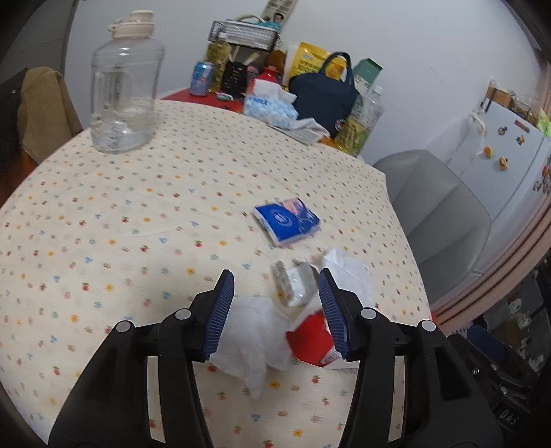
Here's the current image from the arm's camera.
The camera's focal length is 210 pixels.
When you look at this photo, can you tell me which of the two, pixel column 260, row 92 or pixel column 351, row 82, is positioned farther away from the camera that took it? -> pixel column 351, row 82
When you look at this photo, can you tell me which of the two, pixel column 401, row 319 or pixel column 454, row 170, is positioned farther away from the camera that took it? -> pixel column 454, row 170
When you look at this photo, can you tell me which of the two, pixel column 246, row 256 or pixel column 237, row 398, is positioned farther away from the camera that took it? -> pixel column 246, row 256
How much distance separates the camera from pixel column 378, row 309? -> 222 mm
